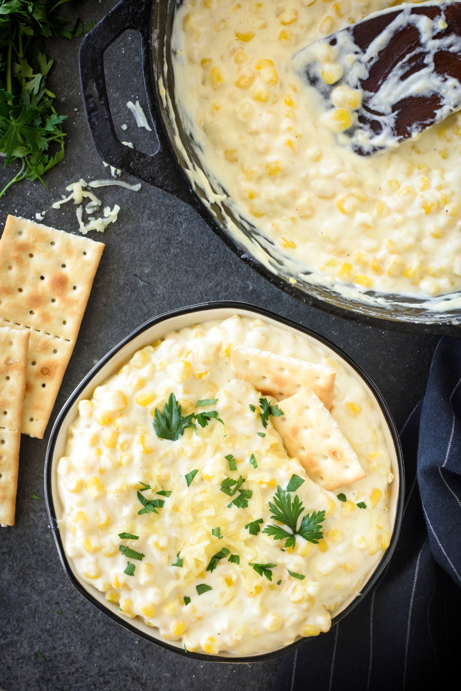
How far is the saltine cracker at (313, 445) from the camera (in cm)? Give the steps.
Endpoints: (288, 398), (343, 486)
True size ≈ 4.5 cm
Apparent size = √((343 − 288)² + (486 − 398)²) = 104 px
Focal length ≈ 1250 px
Depth = focal length × true size / apparent size = 1250 × 4.5 / 104 = 54.1 cm
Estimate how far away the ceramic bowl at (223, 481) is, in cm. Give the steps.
Endpoints: (228, 301), (228, 662)
True size ≈ 16.1 cm
Apparent size = 662 − 301 = 361 px
Depth = focal length × true size / apparent size = 1250 × 16.1 / 361 = 55.7 cm
